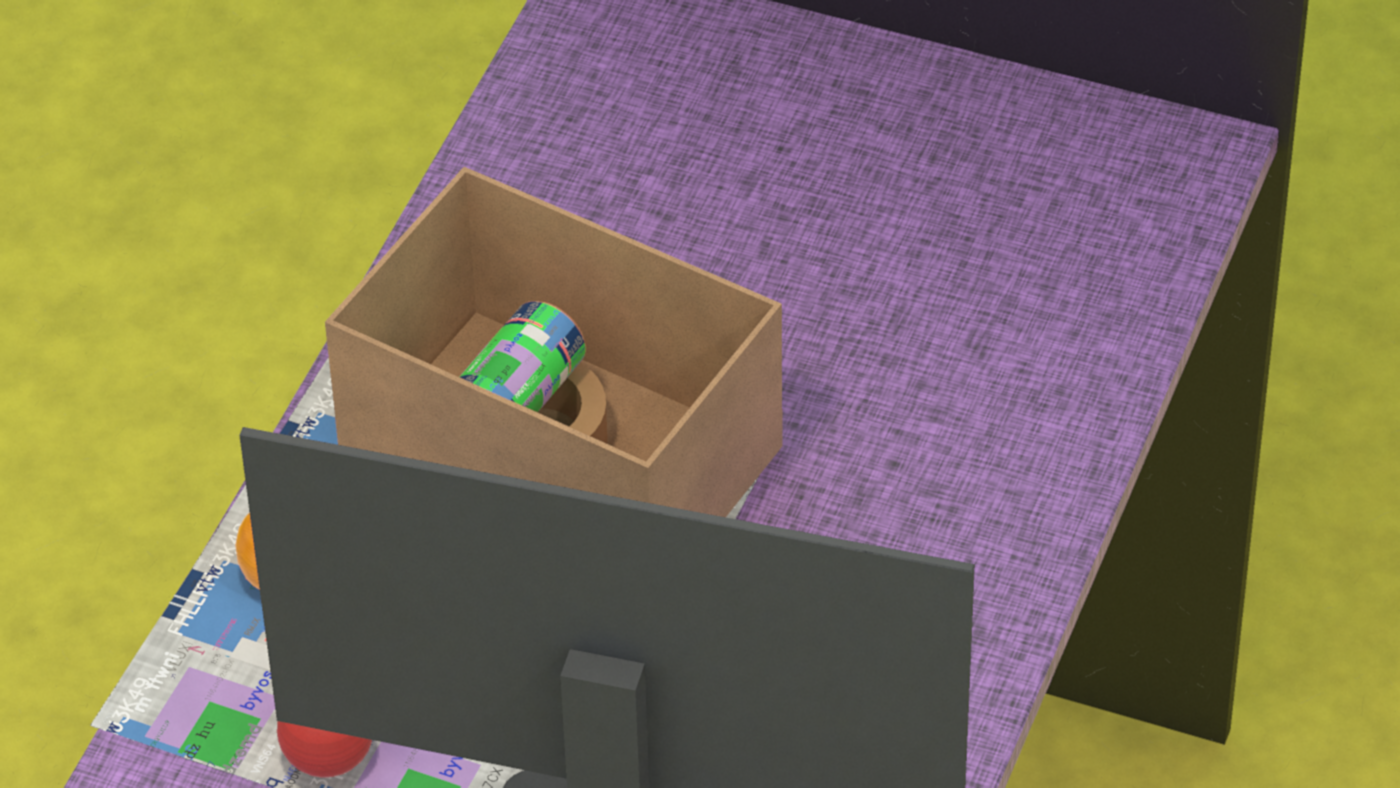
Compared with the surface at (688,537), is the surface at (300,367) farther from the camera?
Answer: yep
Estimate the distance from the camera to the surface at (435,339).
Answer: 397 centimetres
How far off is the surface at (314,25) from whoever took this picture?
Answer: 551 centimetres
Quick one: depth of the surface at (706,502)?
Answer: 382 centimetres
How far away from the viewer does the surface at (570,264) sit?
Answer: 390 centimetres
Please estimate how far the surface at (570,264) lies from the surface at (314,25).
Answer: 167 centimetres
